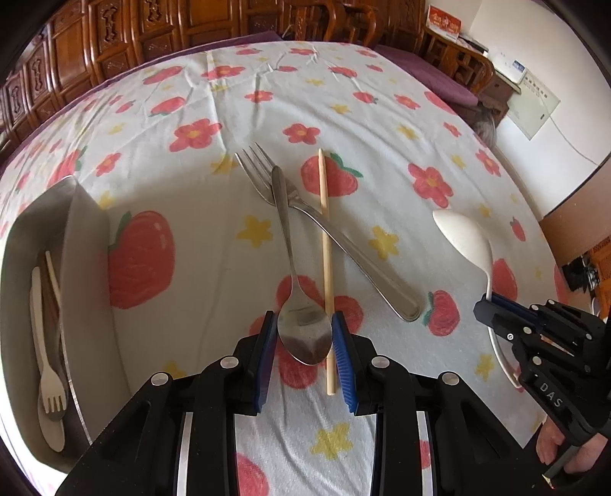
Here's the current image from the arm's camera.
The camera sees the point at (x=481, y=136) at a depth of 106.7 cm.
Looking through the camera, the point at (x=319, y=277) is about 15.1 cm away.
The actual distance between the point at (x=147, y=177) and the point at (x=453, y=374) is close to 24.9 cm.
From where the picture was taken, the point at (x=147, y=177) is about 16.9 cm away.
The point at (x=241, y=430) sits 10.8 cm from the camera.
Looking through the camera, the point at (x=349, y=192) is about 18.2 cm away.
